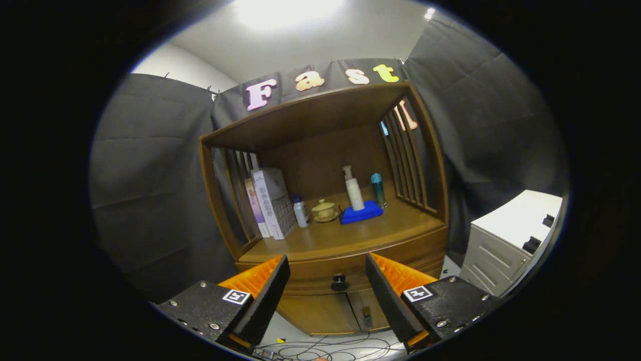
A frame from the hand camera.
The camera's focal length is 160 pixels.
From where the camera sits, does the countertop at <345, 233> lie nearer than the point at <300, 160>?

Yes.

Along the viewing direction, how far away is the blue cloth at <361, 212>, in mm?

508

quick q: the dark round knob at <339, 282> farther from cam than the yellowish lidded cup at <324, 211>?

No.

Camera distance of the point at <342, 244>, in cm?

36.8

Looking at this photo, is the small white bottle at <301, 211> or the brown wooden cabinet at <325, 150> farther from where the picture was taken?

brown wooden cabinet

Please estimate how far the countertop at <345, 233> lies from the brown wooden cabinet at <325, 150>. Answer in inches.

15.1

